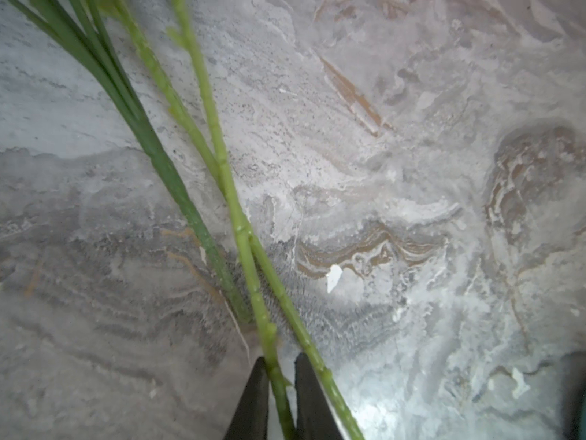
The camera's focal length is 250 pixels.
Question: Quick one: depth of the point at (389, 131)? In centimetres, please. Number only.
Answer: 14.5

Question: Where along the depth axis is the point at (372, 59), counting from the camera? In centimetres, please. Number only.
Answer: 15.1

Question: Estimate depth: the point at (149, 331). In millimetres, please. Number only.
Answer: 97

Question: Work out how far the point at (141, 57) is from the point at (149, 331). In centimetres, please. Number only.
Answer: 11.6

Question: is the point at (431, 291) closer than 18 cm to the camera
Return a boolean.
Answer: true

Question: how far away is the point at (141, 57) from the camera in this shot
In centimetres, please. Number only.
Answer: 11.5

